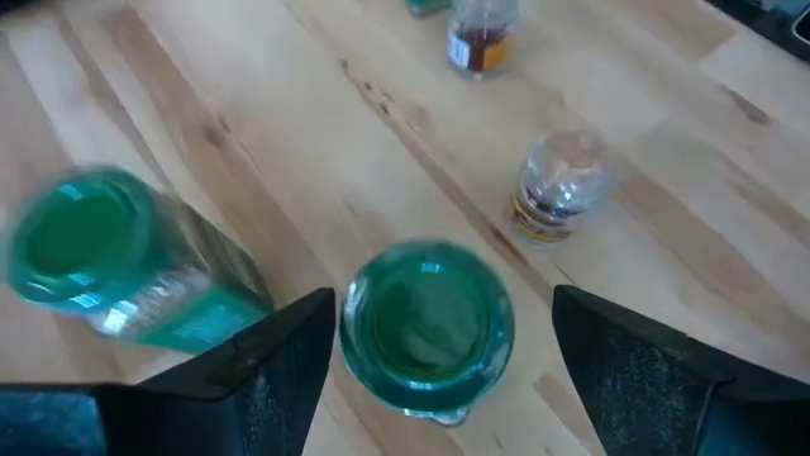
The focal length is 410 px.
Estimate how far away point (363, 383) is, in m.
0.102
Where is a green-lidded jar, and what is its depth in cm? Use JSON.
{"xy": [429, 328], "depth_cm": 10.2}
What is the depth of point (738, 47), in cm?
27.0
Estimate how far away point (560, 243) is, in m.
0.223
